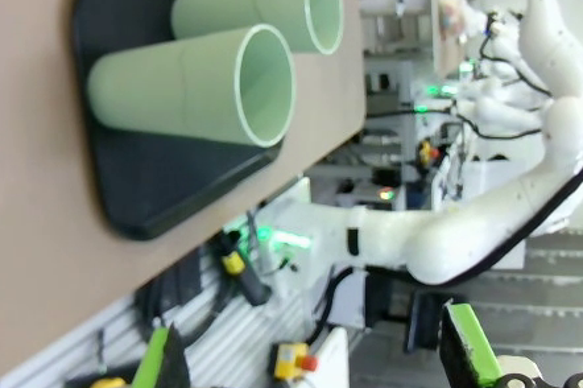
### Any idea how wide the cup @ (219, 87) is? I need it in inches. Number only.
2.8

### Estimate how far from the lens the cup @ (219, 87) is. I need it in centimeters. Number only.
30.8

